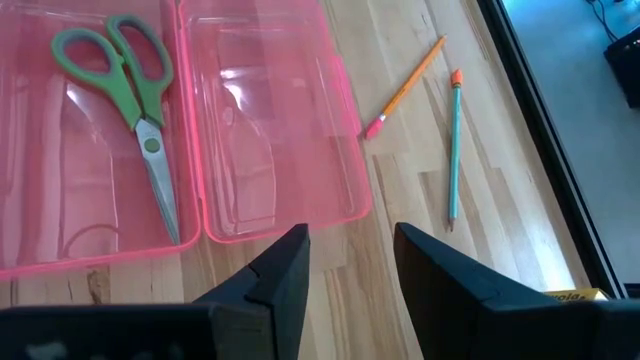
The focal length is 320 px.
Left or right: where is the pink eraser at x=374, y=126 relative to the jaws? right
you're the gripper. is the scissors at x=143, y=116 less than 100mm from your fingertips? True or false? false
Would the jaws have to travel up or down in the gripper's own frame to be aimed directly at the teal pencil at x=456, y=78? up
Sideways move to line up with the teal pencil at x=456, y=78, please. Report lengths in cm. 14.8cm to the right
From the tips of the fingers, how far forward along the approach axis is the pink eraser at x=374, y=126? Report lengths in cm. approximately 22.4cm
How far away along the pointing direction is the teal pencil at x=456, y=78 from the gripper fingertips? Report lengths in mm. approximately 310mm
